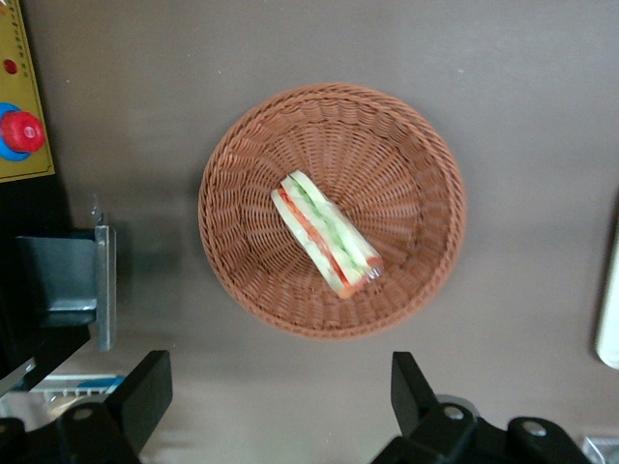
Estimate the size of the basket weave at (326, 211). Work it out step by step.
True span ≈ 28.8 cm
Endpoints: (199, 211), (464, 211)
Span in pixels = 464 - 199 = 265 px
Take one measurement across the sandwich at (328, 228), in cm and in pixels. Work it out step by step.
True span ≈ 5.4 cm
Endpoints: (304, 250), (343, 216)
Span in pixels = √((343 - 304)² + (250 - 216)²) = 52 px
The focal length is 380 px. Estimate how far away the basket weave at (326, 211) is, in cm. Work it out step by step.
Distance = focal length × true span / span in pixels = 380 × 28.8 / 265 = 41.3 cm
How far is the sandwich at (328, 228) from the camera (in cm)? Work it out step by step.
Distance = focal length × true span / span in pixels = 380 × 5.4 / 52 = 39.5 cm
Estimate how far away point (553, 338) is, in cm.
50.2
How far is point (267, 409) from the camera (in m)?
0.57
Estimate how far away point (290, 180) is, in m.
0.42
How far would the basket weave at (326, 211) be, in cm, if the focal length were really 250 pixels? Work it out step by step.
Distance = focal length × true span / span in pixels = 250 × 28.8 / 265 = 27.2 cm
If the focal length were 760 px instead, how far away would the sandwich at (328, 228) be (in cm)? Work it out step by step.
Distance = focal length × true span / span in pixels = 760 × 5.4 / 52 = 78.9 cm
